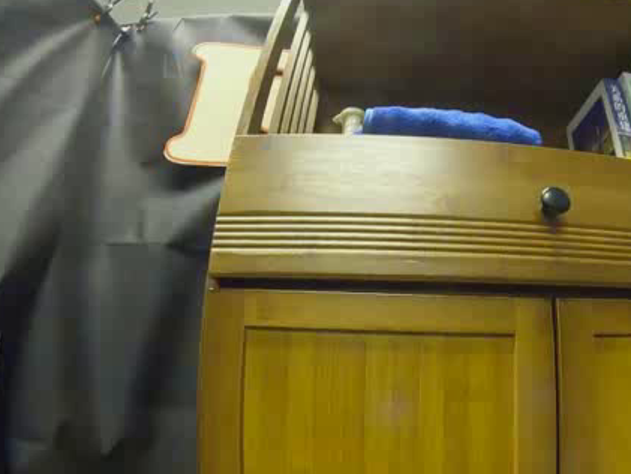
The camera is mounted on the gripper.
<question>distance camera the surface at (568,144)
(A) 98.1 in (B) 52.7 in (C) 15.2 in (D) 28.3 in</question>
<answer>D</answer>
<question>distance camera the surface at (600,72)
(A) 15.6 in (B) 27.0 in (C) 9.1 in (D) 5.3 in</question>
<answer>B</answer>
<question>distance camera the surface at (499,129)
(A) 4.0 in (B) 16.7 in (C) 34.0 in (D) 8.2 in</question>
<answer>B</answer>
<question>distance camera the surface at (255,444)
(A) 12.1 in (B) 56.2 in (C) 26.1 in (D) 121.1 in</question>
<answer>A</answer>
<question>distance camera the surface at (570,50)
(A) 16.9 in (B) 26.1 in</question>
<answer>B</answer>
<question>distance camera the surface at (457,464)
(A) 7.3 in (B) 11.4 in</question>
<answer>B</answer>
